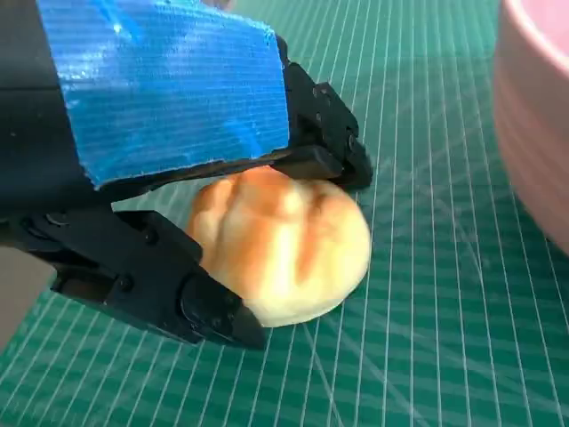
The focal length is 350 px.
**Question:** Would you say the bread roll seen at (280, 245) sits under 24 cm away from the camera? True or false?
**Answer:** True.

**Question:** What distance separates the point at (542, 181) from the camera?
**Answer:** Roughly 10.4 cm from the viewpoint.

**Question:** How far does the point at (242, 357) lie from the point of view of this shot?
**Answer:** 14.4 cm from the camera.

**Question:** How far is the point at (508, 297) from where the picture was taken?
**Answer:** I'd say 14.2 cm.

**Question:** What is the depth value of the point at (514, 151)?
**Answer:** About 11.4 cm.

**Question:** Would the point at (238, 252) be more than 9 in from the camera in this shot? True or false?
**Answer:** False.

